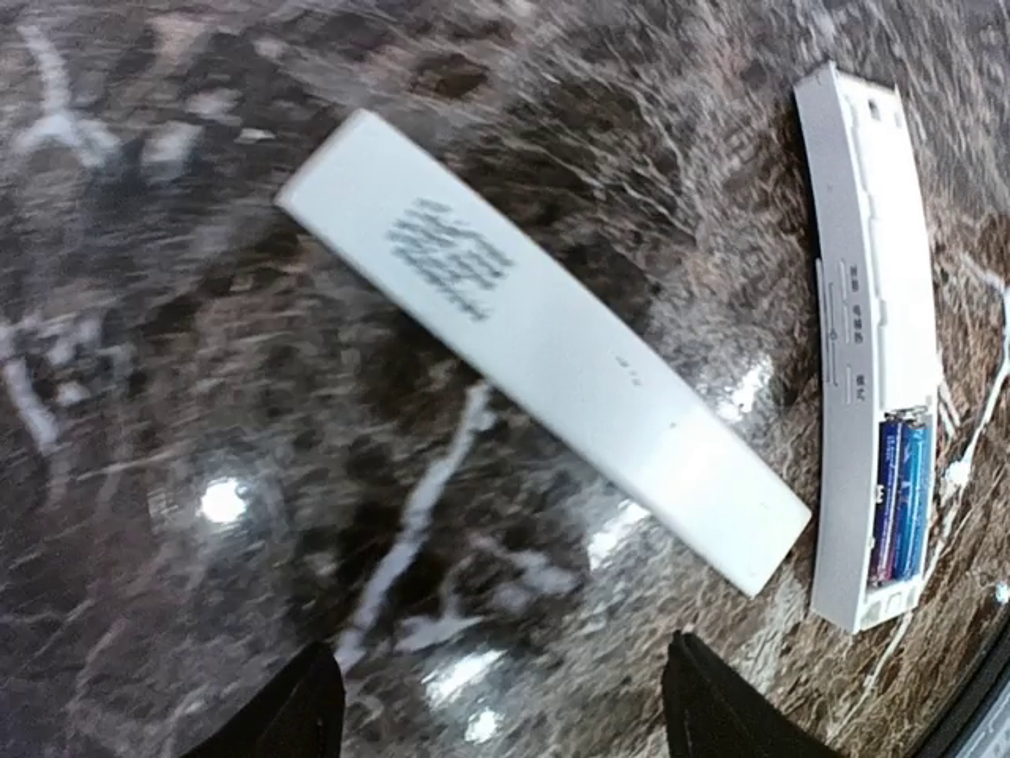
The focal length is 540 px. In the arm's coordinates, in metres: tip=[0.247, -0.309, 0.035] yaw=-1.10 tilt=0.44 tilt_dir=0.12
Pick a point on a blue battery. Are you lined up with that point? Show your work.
Blue battery: at (889, 461)
Spot straight below the gripper: (485, 613)
Error right in the image: about 0.099 m
Error up in the image: about 0.031 m
Image right, in the arm's axes = (cos(yaw), sin(yaw)) = (cos(-1.10), sin(-1.10)) = (0.454, -0.891)
Image up, in the arm's axes = (-sin(yaw), cos(yaw)) = (0.891, 0.454)
Move = error right * image right + error up * image up = 0.099 * (0.454, -0.891) + 0.031 * (0.891, 0.454) = (0.073, -0.074) m
Goal = tip + move = (0.247, -0.309) + (0.073, -0.074) = (0.320, -0.383) m
Distance to move = sqrt(0.073^2 + (-0.074)^2) = 0.104 m
Lined up (within 0.02 m)? 0.104 >= 0.02, so no
